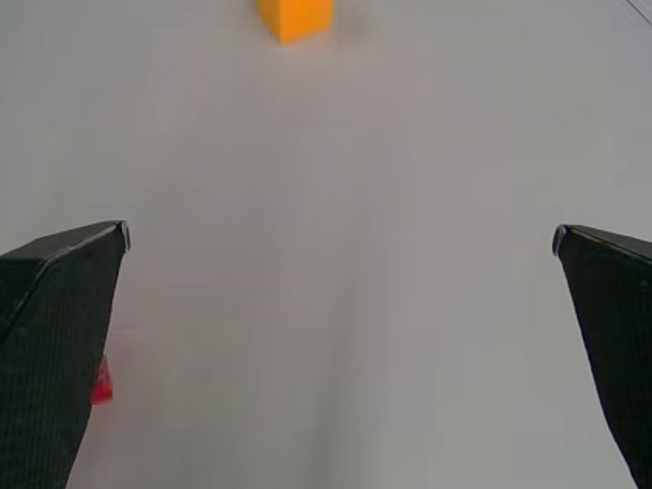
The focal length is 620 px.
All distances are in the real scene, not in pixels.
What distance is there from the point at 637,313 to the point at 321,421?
15.3 centimetres

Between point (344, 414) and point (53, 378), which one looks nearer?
point (53, 378)

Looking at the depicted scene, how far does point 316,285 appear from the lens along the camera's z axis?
24.4 centimetres

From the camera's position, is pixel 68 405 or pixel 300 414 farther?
pixel 300 414

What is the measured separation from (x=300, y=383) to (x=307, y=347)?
1.4 cm

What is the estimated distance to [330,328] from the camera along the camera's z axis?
23.5 centimetres

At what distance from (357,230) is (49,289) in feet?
0.639

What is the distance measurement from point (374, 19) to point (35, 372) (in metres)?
0.299

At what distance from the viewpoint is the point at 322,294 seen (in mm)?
242

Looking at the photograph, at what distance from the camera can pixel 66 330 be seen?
0.248 ft

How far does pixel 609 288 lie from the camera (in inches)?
3.42

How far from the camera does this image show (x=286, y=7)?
28.8cm

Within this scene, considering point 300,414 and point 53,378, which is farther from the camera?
point 300,414

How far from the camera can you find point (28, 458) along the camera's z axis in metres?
0.066

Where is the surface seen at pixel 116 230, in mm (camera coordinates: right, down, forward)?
(-33, -2, 96)

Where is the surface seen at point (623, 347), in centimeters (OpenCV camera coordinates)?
(3.9, 1.3, 8.3)

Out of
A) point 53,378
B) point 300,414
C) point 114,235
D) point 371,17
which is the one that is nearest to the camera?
point 53,378

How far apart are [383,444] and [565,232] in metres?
0.135

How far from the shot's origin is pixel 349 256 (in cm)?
25.2

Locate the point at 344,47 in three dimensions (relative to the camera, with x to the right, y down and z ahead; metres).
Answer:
(0.010, -0.101, 0.314)

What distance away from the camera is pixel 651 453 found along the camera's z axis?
77 millimetres

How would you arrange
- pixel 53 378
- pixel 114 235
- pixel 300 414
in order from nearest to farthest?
pixel 53 378 → pixel 114 235 → pixel 300 414

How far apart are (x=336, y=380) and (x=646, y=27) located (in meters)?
0.269
